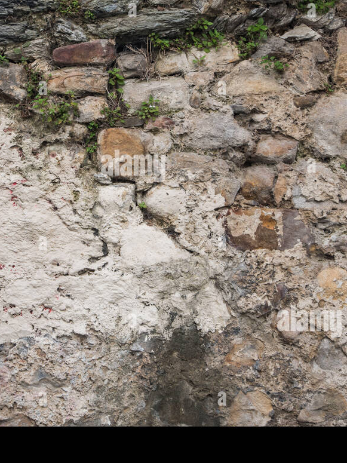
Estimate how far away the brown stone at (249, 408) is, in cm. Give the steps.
Edges: (229, 407), (272, 407)
Physical size ≈ 23.8 cm
Apparent size = 272 − 229 = 43 px
Focal length ≈ 450 px
Depth = focal length × physical size / apparent size = 450 × 23.8 / 43 = 249.1 cm
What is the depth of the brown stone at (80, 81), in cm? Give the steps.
Edges: (45, 78), (108, 78)
Physical size ≈ 39.1 cm
Apparent size = 108 − 45 = 63 px
Depth = focal length × physical size / apparent size = 450 × 39.1 / 63 = 279.3 cm
